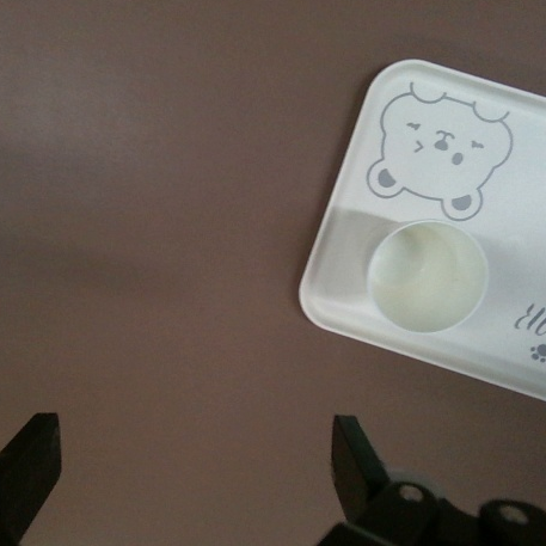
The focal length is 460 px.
gripper cam: up or down to line up with the cup? Reply in plain English.
=> For pointing at the cup, the required shift in the wrist image is up.
gripper cam: up or down to line up with the tray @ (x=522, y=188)? Reply in plain English.
=> For pointing at the tray, the required shift in the wrist image is up.
Lateral offset, tool tip to the cup? Reply in plain English.
=> Measured sideways from the fingers, the position of the cup is 17.7 cm to the right.
How far forward, along the gripper's axis, is the cup from the tips of the jaws? Reply in plain English.
=> In the gripper's forward direction, the gap from the tips to the cup measures 21.7 cm.
How far is the tray in front of your fingers, counting only the direction they point? Reply in plain English.
=> Only counting the approach direction, the tray is forward of the fingertip plane by 20.9 cm.
How should I move, left or right, to get my gripper in line with the tray? Reply in plain English.
=> In the photo, the tray is found to the right of the gripper.
